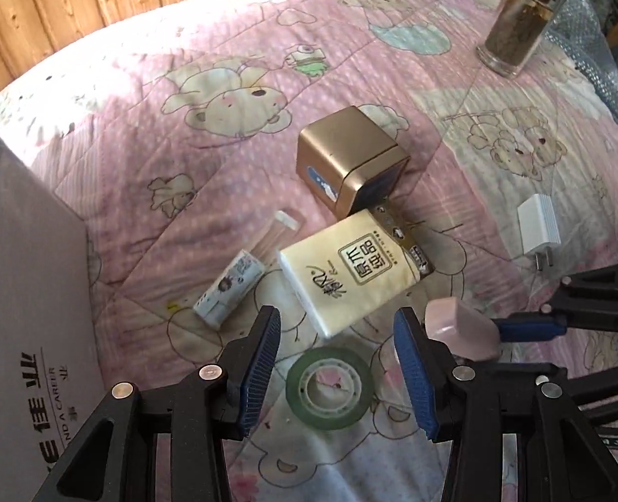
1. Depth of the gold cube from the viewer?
159 millimeters
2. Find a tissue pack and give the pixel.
[354, 274]
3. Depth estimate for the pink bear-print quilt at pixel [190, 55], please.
248 millimeters
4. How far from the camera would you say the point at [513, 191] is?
215 millimeters
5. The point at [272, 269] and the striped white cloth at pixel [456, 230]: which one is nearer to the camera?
striped white cloth not visible
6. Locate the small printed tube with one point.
[227, 291]
